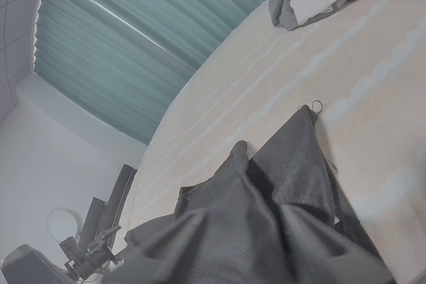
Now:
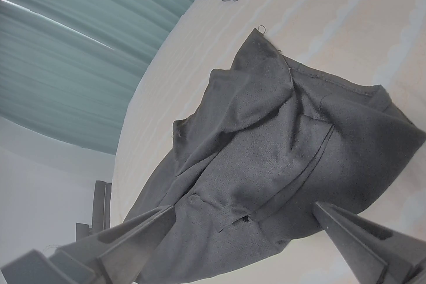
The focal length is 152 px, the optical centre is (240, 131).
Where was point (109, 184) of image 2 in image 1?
[135, 170]
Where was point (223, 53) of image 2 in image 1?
[259, 110]
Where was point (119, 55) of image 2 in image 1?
[169, 56]
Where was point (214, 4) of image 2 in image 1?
[265, 27]
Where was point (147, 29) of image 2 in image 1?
[199, 35]
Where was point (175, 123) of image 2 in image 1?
[182, 189]
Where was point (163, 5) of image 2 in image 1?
[217, 15]
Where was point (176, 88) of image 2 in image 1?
[204, 125]
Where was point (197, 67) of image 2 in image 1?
[228, 112]
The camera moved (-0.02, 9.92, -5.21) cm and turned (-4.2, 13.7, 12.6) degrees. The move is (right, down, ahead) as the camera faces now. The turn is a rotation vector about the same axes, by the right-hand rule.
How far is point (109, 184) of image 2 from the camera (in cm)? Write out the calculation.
Same point in image 1: (135, 170)
Lens distortion: too large to triangulate
Estimated depth ≈ 170.9 cm
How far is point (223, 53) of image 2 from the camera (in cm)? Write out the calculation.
Same point in image 1: (259, 110)
Lens distortion: too large to triangulate
Estimated depth ≈ 25.3 cm
